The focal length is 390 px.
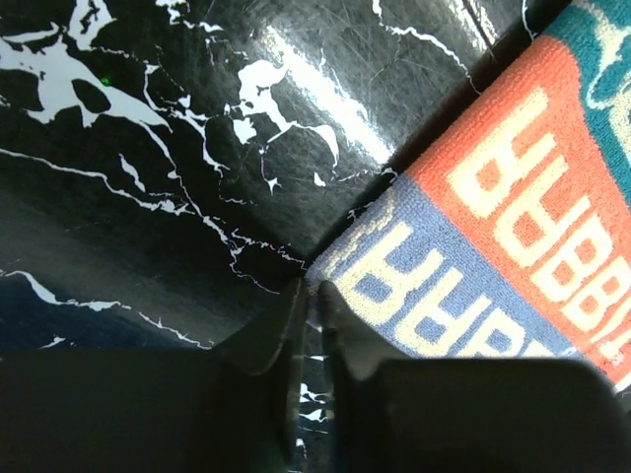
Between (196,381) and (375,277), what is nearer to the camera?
(196,381)

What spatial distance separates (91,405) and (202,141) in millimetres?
96

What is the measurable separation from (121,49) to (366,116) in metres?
0.073

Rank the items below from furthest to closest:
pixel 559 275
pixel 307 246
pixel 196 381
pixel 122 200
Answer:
pixel 559 275, pixel 307 246, pixel 122 200, pixel 196 381

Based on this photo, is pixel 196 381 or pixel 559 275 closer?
pixel 196 381

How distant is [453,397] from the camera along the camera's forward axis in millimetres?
32

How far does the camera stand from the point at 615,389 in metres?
0.033

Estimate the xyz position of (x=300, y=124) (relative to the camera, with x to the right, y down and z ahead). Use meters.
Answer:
(-0.005, -0.037, 0.122)

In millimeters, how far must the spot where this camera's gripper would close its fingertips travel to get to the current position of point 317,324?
19

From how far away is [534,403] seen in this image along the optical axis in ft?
0.104

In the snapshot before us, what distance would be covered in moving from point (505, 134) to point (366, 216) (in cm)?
5.7

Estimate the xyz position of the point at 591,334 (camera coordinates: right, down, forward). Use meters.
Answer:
(0.158, 0.054, 0.219)

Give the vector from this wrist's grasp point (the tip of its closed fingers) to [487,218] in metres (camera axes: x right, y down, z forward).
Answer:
(0.070, -0.028, 0.004)

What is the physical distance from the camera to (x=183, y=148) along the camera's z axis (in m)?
0.115

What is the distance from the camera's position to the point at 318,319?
0.157 metres

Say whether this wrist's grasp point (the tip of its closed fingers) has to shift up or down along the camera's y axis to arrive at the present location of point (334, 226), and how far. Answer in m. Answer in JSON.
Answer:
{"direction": "up", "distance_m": 0.025}

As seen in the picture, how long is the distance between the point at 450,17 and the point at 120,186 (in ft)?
0.376

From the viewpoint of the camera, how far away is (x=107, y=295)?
13.0cm

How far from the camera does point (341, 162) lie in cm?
13.2

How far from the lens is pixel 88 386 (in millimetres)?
32

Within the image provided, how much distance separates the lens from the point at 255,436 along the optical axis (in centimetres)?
6.6

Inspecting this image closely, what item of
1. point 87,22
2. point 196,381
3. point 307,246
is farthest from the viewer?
point 307,246

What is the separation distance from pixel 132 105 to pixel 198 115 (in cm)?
1.8

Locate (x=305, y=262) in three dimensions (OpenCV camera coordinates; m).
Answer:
(-0.005, 0.009, 0.148)

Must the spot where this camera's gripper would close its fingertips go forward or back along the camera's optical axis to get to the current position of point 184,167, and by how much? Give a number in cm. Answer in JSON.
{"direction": "back", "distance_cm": 3.2}

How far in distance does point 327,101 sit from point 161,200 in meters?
0.061

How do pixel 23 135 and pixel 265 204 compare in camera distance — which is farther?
pixel 265 204
